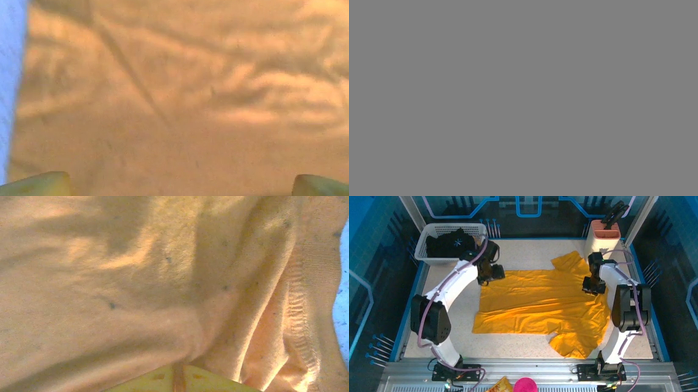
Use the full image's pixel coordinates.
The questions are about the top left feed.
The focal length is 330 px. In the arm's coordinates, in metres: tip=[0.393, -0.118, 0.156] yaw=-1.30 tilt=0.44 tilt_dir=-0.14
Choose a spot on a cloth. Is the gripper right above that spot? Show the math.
Cloth: at (227, 79)
Where the gripper would land: (144, 103)
Error right in the picture ≈ 0.062 m
Error up in the picture ≈ 0.017 m
Picture right, in the arm's axes = (cos(yaw), sin(yaw)) = (cos(-1.30), sin(-1.30)) = (0.267, -0.964)
Picture up, in the arm's axes = (-sin(yaw), cos(yaw)) = (0.964, 0.267)
Move = error right · picture right + error up · picture up = 0.062 · (0.267, -0.964) + 0.017 · (0.964, 0.267) = (0.033, -0.055) m
Target = tip + move = (0.393, -0.118) + (0.033, -0.055) = (0.426, -0.173) m
Length of the move = √(0.033² + (-0.055)²) = 0.064 m
Lined up (within 0.02 m)? 0.064 ≥ 0.02, so no
